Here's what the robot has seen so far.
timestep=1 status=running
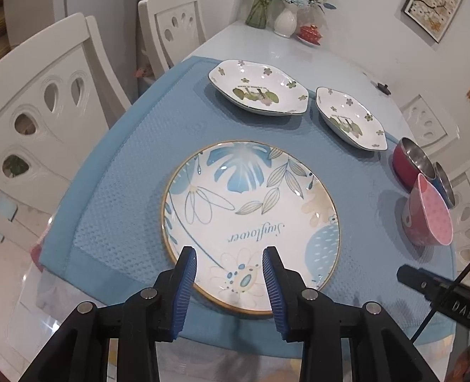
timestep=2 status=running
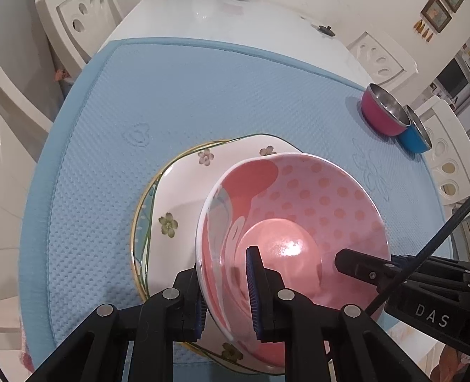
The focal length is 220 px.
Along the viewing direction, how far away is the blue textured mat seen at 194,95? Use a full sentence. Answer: The depth at the blue textured mat seen at 194,95 is 25.6 centimeters.
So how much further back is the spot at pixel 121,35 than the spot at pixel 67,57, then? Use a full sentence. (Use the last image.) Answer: How much farther the spot at pixel 121,35 is than the spot at pixel 67,57 from the camera: 4.5 centimeters.
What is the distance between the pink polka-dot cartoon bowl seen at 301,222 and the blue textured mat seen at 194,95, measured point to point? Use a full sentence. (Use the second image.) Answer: The distance from the pink polka-dot cartoon bowl seen at 301,222 to the blue textured mat seen at 194,95 is 20.3 centimeters.
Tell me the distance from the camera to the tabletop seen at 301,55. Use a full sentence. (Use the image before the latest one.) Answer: The camera sees the tabletop seen at 301,55 at a depth of 63.3 centimeters.
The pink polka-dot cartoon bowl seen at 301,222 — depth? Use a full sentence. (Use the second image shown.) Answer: The distance between the camera and the pink polka-dot cartoon bowl seen at 301,222 comes out to 15.6 centimeters.
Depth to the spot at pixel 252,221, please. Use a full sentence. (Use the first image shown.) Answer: The z-distance from the camera to the spot at pixel 252,221 is 23.6 centimeters.
